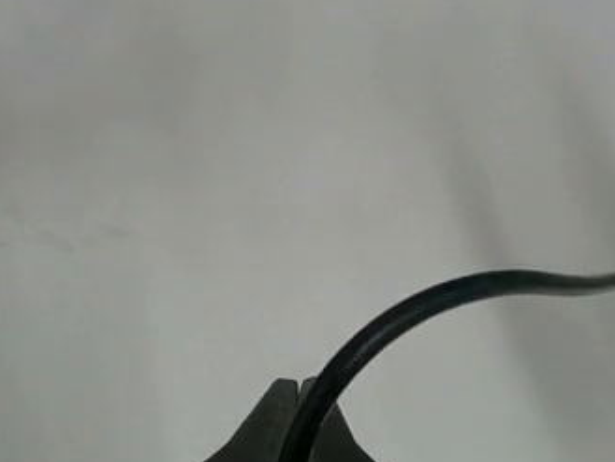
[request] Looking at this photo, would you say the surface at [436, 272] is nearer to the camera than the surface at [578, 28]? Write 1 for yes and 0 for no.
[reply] 1
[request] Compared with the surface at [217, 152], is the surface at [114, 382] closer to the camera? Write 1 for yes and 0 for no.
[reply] 1
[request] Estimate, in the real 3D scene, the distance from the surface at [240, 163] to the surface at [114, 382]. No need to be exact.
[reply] My estimate is 183 mm.
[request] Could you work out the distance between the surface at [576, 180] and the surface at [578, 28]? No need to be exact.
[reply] ~143 mm
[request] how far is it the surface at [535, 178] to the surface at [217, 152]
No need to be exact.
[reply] Roughly 237 mm in a straight line.
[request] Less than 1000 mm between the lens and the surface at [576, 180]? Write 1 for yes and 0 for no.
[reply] 1
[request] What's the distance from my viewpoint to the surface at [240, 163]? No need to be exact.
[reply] About 558 mm.
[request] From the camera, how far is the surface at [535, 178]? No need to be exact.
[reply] About 550 mm from the camera.
